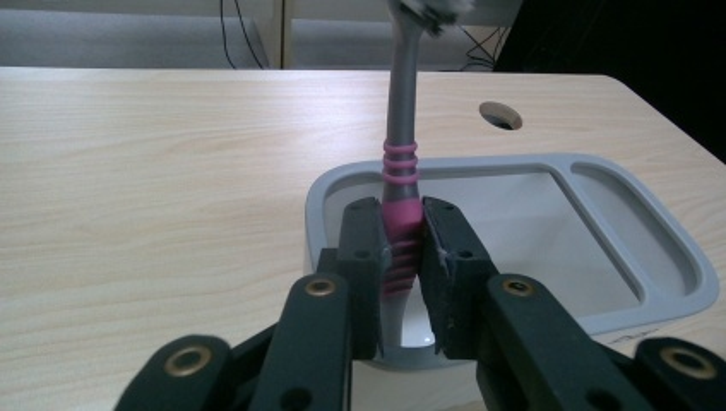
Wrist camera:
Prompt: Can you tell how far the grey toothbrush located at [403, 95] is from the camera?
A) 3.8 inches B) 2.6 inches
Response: A) 3.8 inches

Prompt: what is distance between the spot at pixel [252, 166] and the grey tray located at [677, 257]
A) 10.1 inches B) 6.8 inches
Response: A) 10.1 inches

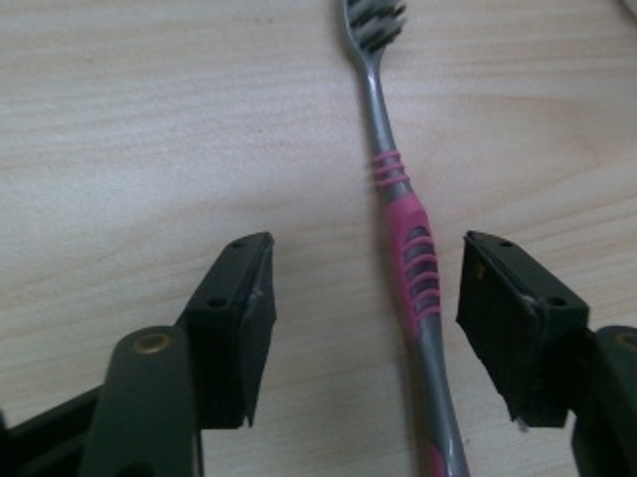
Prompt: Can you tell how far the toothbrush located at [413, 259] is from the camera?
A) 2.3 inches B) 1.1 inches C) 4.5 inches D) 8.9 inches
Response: C) 4.5 inches

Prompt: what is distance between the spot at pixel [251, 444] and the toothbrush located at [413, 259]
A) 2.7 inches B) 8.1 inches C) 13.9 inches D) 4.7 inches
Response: A) 2.7 inches

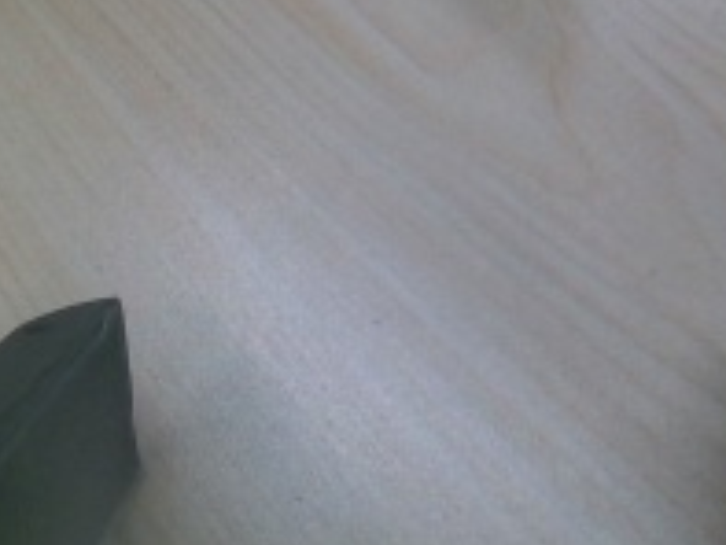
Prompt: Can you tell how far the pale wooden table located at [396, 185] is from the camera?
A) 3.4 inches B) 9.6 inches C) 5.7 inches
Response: C) 5.7 inches

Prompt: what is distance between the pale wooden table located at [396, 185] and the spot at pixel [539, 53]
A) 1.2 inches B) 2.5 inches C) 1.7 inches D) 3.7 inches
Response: C) 1.7 inches

